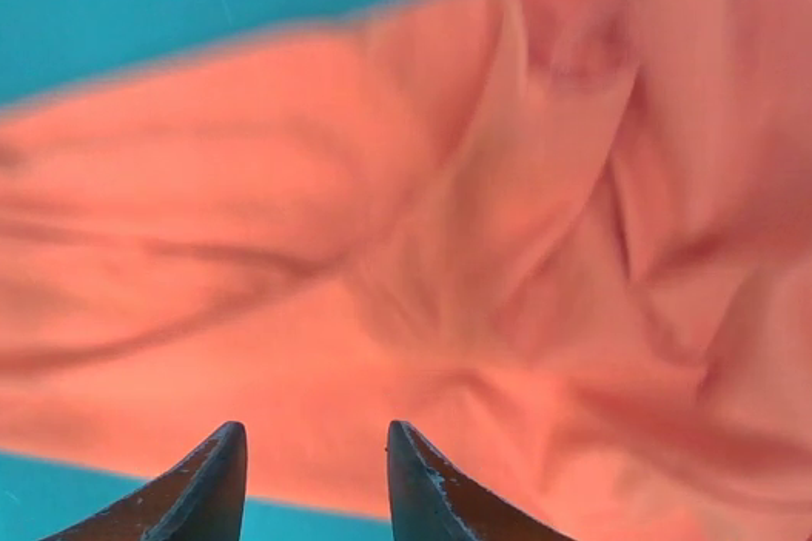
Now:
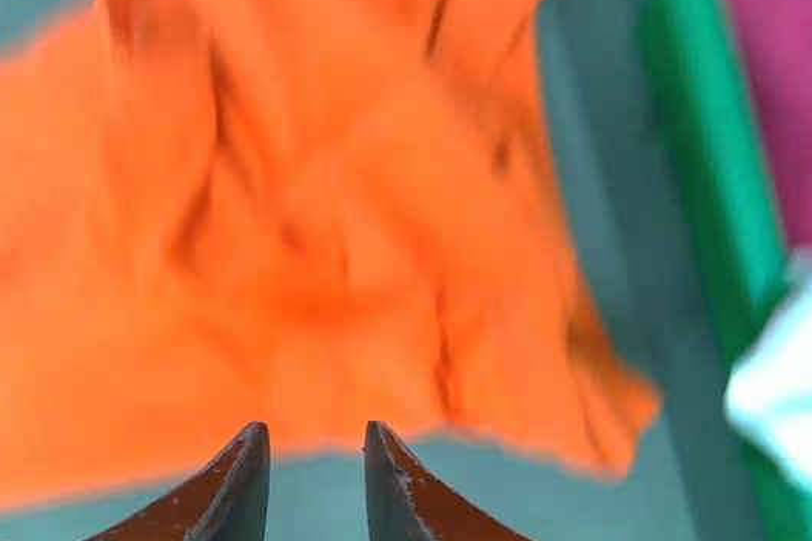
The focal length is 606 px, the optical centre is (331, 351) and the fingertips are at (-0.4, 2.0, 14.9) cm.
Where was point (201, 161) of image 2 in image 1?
[567, 214]
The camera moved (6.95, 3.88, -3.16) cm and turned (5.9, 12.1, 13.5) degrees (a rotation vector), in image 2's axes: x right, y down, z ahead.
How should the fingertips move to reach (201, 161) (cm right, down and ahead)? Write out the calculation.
Same point in image 1: (567, 214)
Lens distortion: small
Corrected for the turn = (567, 214) rotated by (-5.9, -12.1, -13.5) degrees = (399, 250)
Disparity in x = 399 - 201 = 198 px
Pixels from centre = 399 - 331 = 68 px
Depth = (focal length · move right - pixels from centre · move ahead) / disparity = (606 · 6.95 - 68 · (-3.16)) / 198 = (4211.7 - (-214.88)) / 198 = 4426.58 / 198 = 22.4 cm
Right of the camera = (x - centre x) · depth / focal length = (201 - 331) · 22.4 / 606 = -4.8 cm
Down from the camera = (y - centre y) · depth / focal length = (161 - 351) · 22.4 / 606 = -7.0 cm
Offset = (right, down, depth) - fingertips = (-4.8, -7.0, 22.4) - (-0.4, 2.0, 14.9) = (-4.4, -9.0, 7.5) cm
Would the fingertips close on that exact spot? no
